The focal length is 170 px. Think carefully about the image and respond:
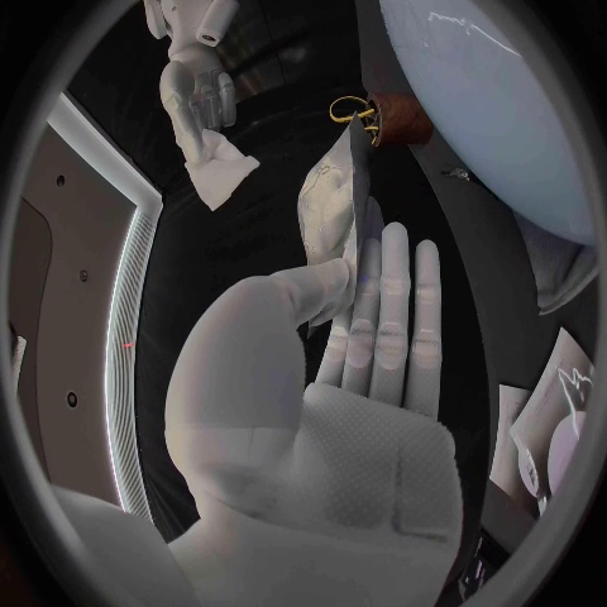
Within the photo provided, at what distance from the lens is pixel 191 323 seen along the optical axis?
0.704m
